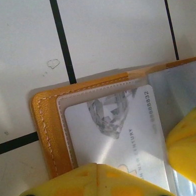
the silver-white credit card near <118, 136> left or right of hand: Right.
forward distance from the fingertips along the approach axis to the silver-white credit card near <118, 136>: 1.5 centimeters.
